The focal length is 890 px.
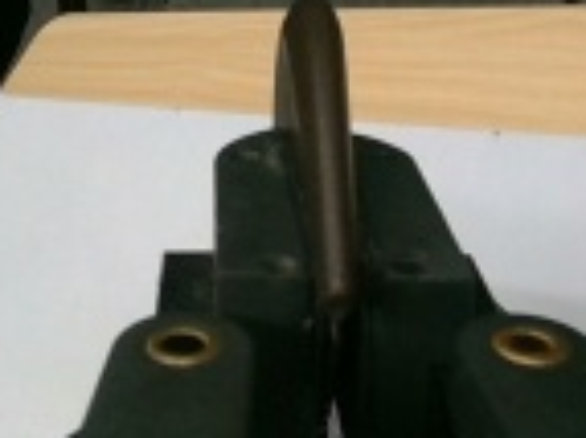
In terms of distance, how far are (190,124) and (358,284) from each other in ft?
1.47

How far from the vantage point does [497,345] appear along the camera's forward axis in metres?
0.08

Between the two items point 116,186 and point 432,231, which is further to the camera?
point 116,186

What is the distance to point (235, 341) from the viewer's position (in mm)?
74

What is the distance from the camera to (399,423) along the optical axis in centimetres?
8.5

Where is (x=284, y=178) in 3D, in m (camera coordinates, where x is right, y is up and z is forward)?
(-0.001, 0.005, 0.103)

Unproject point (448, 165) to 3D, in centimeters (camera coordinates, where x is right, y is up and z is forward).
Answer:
(7.4, 2.6, 43.3)

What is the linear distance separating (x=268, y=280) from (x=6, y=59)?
163.5 cm

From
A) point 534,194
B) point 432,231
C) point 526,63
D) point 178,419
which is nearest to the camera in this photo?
point 178,419

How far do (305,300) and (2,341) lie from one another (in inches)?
17.48

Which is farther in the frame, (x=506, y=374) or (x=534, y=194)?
(x=534, y=194)

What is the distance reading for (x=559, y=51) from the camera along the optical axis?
46.8cm

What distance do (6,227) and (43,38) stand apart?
0.650 ft

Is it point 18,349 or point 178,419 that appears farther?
point 18,349

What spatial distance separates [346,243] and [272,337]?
0.01m

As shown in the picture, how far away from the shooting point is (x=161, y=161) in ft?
1.70

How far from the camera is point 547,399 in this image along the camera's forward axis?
7.0 cm

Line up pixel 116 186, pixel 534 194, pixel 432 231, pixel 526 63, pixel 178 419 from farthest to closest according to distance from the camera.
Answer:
1. pixel 116 186
2. pixel 526 63
3. pixel 534 194
4. pixel 432 231
5. pixel 178 419

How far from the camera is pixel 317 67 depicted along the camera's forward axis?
0.326ft

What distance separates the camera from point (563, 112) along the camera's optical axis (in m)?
0.45

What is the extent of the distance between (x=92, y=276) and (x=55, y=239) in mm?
45

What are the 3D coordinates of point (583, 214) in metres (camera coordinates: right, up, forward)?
(0.123, 0.002, 0.389)

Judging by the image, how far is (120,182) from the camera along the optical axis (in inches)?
20.52
